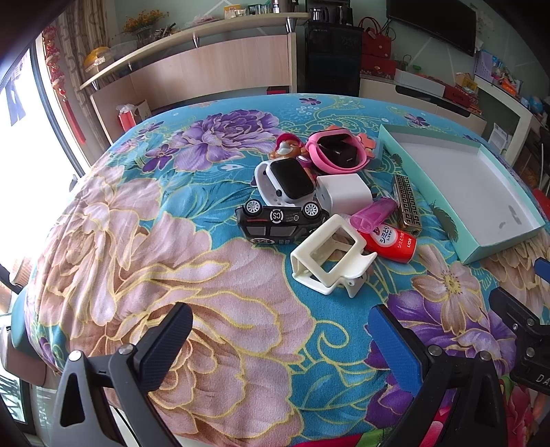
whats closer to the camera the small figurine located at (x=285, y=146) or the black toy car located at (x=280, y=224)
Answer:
The black toy car
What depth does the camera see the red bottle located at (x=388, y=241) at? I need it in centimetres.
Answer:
Roughly 15.2cm
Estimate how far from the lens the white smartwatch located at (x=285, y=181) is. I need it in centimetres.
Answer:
Roughly 16.1cm
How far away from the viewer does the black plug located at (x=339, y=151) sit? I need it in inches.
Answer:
Roughly 7.6in
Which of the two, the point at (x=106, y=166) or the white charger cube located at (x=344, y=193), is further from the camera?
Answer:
The point at (x=106, y=166)
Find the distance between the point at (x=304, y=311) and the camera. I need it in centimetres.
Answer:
Roughly 14.2cm
